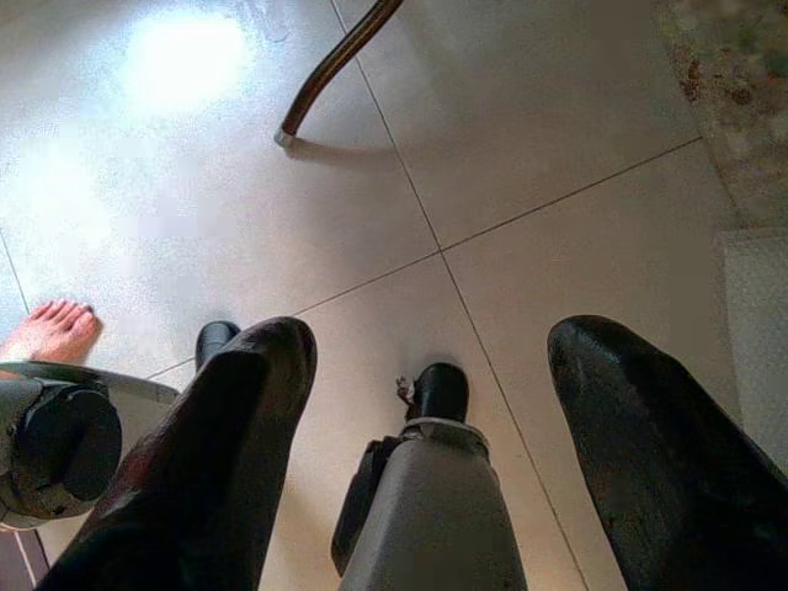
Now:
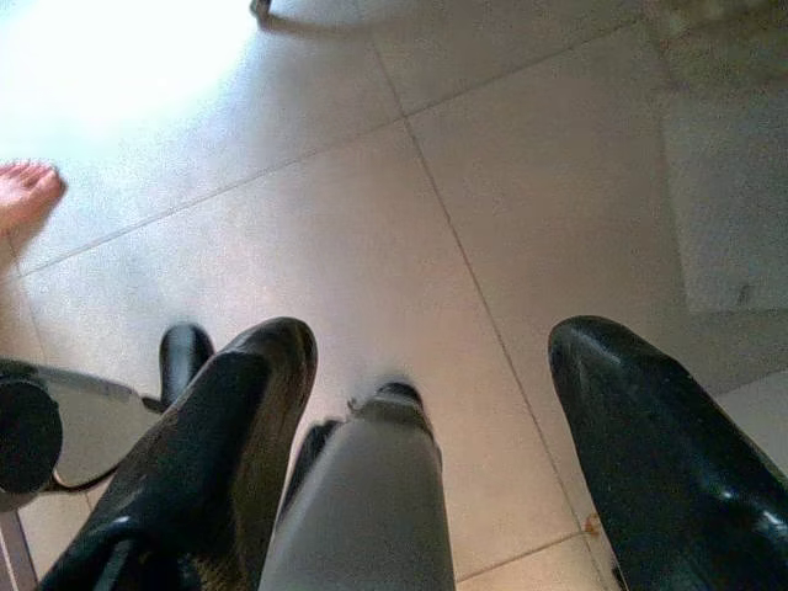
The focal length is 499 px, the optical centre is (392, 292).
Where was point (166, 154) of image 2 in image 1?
[196, 289]
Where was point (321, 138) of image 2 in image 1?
[353, 274]
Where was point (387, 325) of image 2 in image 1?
hidden
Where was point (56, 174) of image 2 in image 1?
[88, 307]
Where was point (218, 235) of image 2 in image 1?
hidden
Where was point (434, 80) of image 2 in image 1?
[471, 210]
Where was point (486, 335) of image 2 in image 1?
[525, 482]
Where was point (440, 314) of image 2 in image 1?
hidden
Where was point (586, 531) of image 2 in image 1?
out of view
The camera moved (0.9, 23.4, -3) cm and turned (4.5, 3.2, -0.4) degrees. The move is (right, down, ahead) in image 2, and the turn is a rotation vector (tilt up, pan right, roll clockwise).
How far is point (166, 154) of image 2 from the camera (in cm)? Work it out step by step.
In image 1: (196, 289)
Lens distortion: small
Corrected for the turn = (196, 289) rotated by (-4.5, -3.2, 0.4) degrees = (162, 327)
Disparity in y = 327 - 154 = 173 px
Pixels from centre = 327 - 292 = 35 px
Depth = (focal length * move down - pixels from centre * move ahead) / disparity = (499 * 23.4 - 35 * (-3)) / 173 = (11676.6 - (-105)) / 173 = 11781.6 / 173 = 68.1 cm
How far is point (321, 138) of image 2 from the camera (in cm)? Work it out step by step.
In image 1: (353, 274)
Lens distortion: small
Corrected for the turn = (353, 274) rotated by (-4.5, -3.2, 0.4) degrees = (325, 313)
Disparity in y = 313 - 138 = 175 px
Pixels from centre = 313 - 292 = 21 px
Depth = (focal length * move down - pixels from centre * move ahead) / disparity = (499 * 23.4 - 21 * (-3)) / 175 = (11676.6 - (-63)) / 175 = 11739.6 / 175 = 67.1 cm
